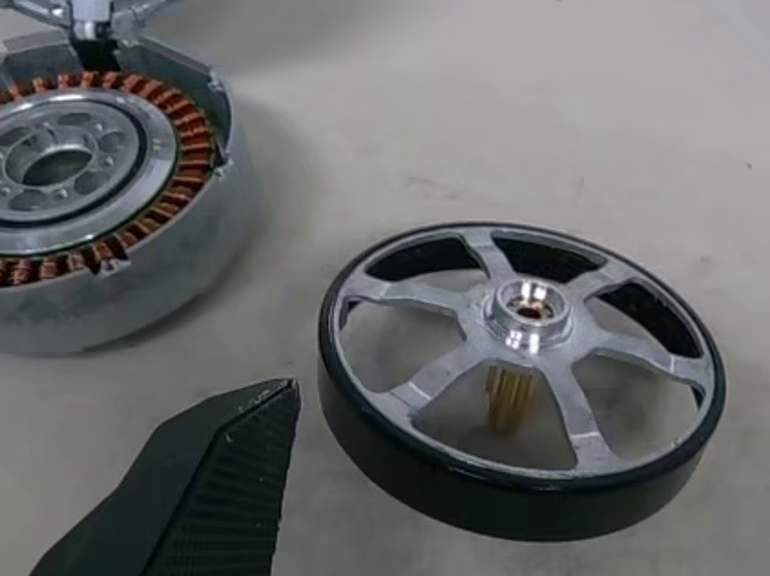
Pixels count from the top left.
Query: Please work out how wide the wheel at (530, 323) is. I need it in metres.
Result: 0.077 m
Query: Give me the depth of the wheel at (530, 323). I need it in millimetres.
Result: 141 mm
